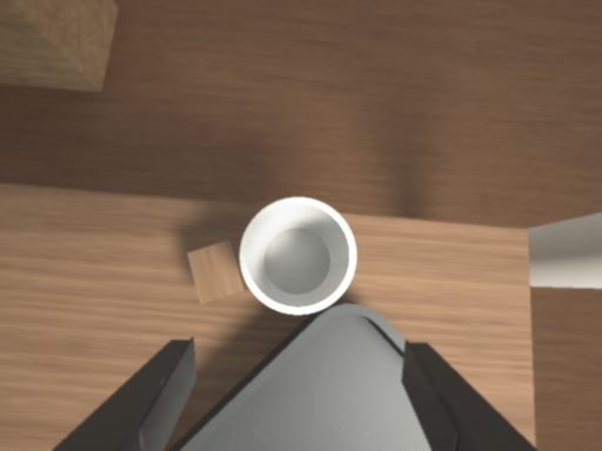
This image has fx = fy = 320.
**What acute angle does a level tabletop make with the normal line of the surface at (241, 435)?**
Approx. 90 deg

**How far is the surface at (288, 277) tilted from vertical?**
Approx. 90 deg

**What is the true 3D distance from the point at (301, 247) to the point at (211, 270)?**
Approx. 7 cm

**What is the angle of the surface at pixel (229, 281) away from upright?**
Approx. 90 deg

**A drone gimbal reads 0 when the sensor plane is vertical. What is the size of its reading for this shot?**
Approx. 80 deg

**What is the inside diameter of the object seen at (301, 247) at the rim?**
Approx. 6 cm

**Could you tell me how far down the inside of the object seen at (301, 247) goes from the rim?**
Approx. 7 cm

